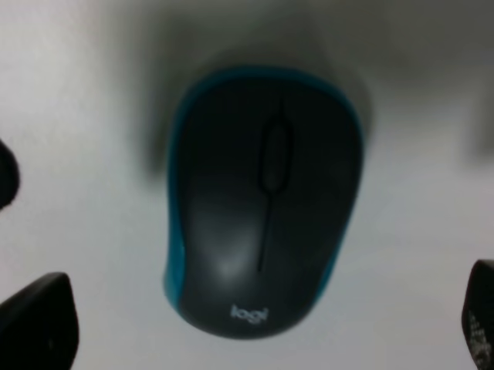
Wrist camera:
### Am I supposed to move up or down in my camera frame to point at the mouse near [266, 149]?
Up.

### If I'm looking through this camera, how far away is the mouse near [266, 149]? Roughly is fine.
About 0.12m.

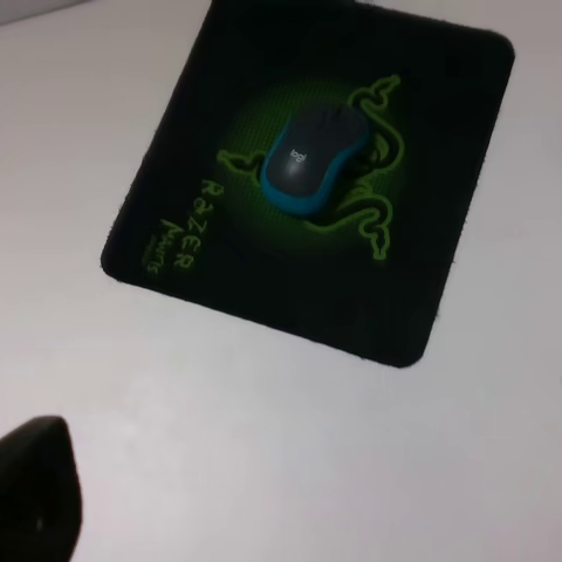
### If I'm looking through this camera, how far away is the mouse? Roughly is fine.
About 0.50m.

